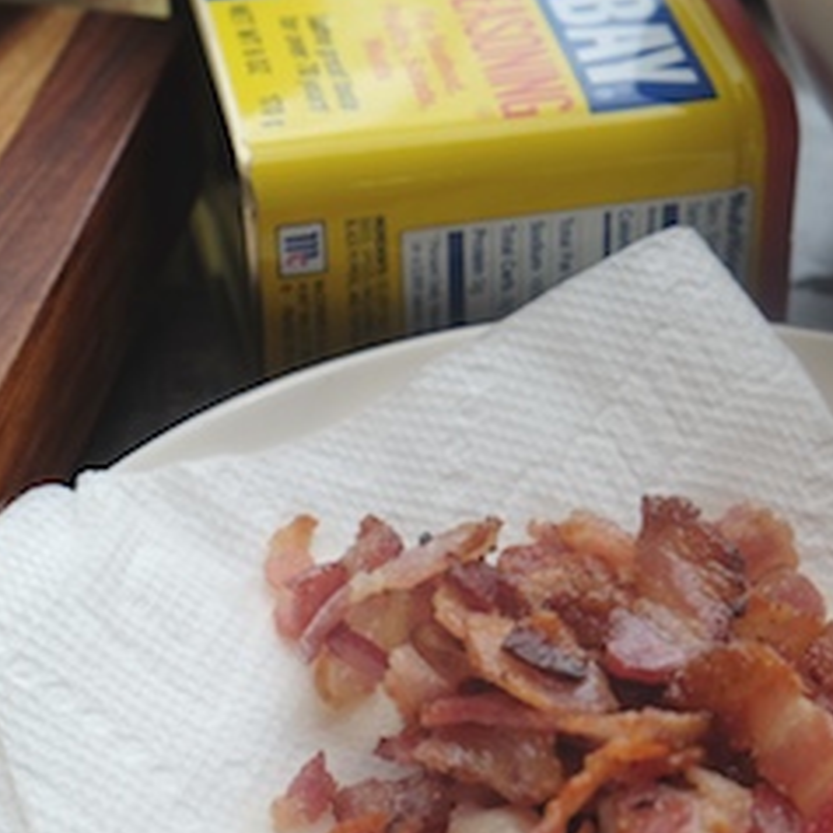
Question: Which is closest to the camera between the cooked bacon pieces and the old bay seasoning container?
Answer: the cooked bacon pieces

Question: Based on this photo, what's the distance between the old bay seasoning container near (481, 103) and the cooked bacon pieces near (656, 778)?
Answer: 5.8 inches

